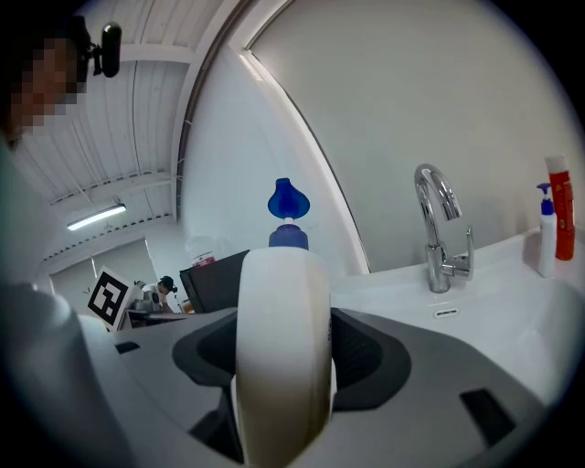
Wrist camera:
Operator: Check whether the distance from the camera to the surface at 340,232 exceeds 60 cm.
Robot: No
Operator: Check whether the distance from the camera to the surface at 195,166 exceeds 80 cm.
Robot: Yes
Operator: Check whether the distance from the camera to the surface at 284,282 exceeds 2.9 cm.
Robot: Yes
